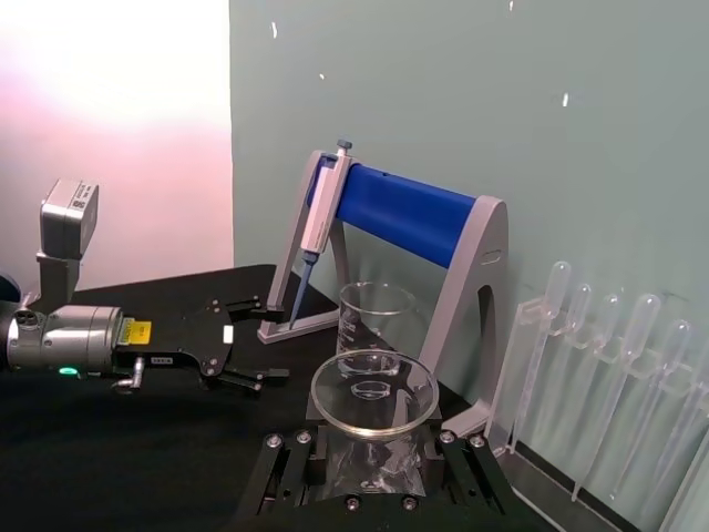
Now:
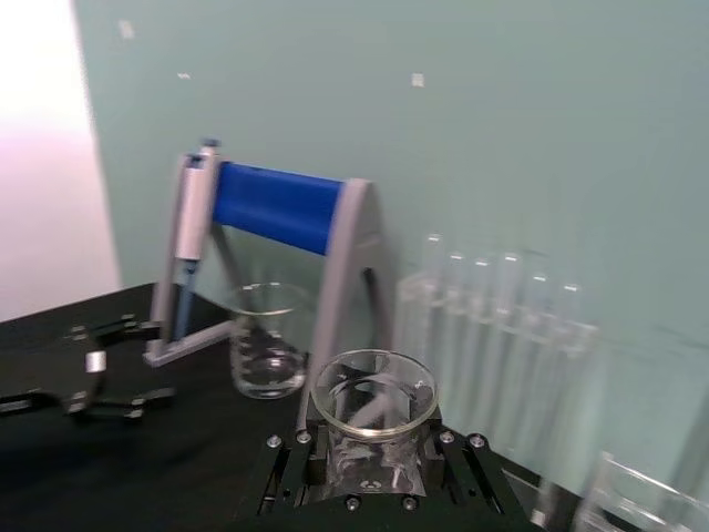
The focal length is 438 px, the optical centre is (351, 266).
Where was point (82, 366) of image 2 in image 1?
[220, 337]
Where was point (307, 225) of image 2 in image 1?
[432, 235]
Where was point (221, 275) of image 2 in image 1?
[333, 269]
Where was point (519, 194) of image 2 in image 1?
[665, 231]
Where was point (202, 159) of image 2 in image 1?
[334, 159]
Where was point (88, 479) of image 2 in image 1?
[205, 434]
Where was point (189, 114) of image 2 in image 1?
[322, 113]
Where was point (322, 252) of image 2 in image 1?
[444, 263]
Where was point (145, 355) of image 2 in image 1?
[259, 331]
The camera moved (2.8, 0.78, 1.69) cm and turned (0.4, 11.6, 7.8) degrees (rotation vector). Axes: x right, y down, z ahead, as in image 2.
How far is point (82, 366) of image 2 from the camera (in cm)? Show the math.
Match in image 1: (220, 337)
Lens distortion: small
Without the rotation = (220, 337) rotated by (-0.4, -11.6, -7.8) degrees = (128, 371)
Parallax in x = 128 - 82 = 46 px
Pixels from centre = 128 - 351 = -223 px
Depth = (focal length * move right - pixels from centre * move ahead) / parallax = (438 * 2.8 - (-223) * 1.69) / 46 = (1226.4 - (-376.87)) / 46 = 1603.27 / 46 = 34.9 cm
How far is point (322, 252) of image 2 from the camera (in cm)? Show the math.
Match in image 1: (444, 263)
Lens distortion: small
Without the rotation = (444, 263) rotated by (-0.4, -11.6, -7.8) degrees = (353, 260)
Parallax in x = 353 - 322 = 31 px
Pixels from centre = 353 - 351 = 2 px
Depth = (focal length * move right - pixels from centre * move ahead) / parallax = (438 * 2.8 - 2 * 1.69) / 31 = (1226.4 - 3.38) / 31 = 1223.02 / 31 = 39.5 cm
